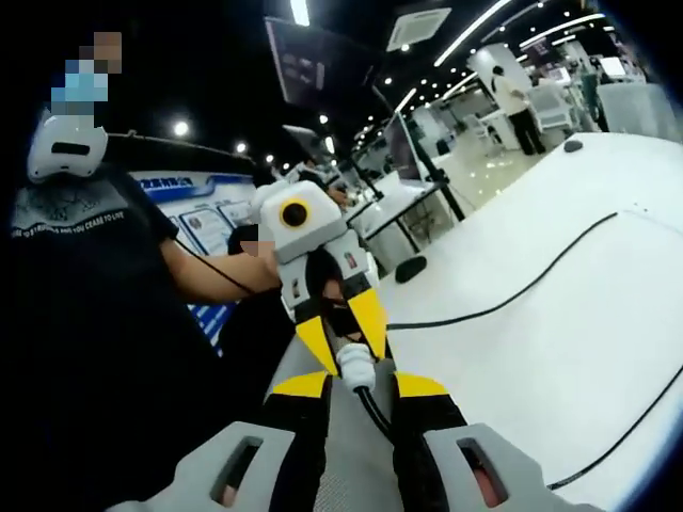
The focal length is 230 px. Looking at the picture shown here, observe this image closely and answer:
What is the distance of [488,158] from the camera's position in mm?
3513

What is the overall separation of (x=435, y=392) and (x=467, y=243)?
0.533 metres

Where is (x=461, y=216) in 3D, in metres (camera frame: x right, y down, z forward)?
(0.420, -0.188, 0.777)

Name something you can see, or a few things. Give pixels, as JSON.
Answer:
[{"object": "cable", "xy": [371, 408]}]

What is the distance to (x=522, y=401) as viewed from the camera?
16.9 cm

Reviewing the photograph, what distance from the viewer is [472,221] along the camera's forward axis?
598mm

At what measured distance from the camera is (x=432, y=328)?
1.269 ft

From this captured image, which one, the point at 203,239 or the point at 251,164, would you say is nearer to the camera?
the point at 203,239

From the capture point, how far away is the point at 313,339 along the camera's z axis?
15.8 cm

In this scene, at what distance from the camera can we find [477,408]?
0.681 feet

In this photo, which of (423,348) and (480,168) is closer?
(423,348)

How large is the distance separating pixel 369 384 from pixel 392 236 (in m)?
1.910

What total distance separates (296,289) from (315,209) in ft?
0.230

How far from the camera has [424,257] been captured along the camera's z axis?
1.946 feet

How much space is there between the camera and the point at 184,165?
1.930 m

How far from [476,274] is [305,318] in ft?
1.253

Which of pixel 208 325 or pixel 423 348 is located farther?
pixel 208 325

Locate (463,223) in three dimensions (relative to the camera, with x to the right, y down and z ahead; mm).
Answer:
(344, -128, 626)
